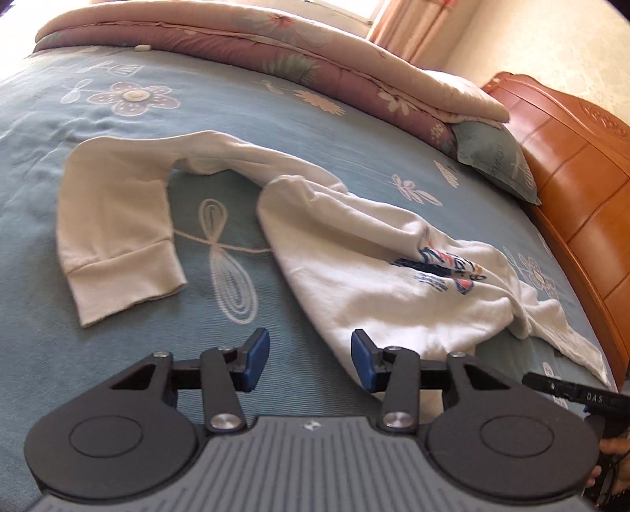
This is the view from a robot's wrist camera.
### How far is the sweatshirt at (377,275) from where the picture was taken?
About 26.6 cm

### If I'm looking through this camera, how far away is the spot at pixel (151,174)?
About 24.9 cm

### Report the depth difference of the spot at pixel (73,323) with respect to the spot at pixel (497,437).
About 10.5 cm

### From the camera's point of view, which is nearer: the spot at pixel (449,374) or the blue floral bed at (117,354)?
The spot at pixel (449,374)

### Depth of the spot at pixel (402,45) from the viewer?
About 180.7 cm

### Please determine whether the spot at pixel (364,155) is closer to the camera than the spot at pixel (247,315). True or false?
False

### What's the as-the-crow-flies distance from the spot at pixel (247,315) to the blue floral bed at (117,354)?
About 10.3 cm

